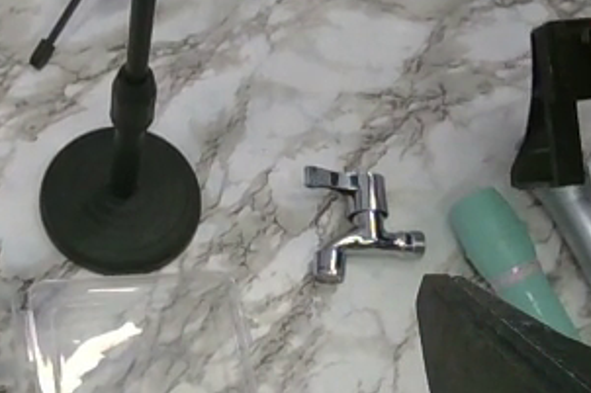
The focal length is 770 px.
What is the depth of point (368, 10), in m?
0.660
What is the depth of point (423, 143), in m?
0.607
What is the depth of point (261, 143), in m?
0.578
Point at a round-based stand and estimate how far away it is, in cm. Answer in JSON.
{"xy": [104, 233], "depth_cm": 50.7}
